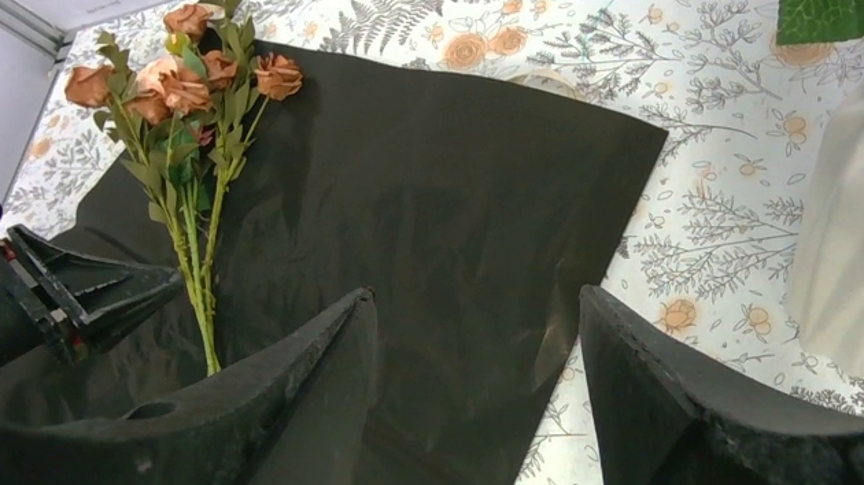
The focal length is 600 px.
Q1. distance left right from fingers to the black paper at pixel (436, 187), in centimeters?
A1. 3.3 centimeters to the left.

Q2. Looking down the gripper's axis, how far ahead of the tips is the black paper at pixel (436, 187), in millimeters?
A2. 237 millimeters.

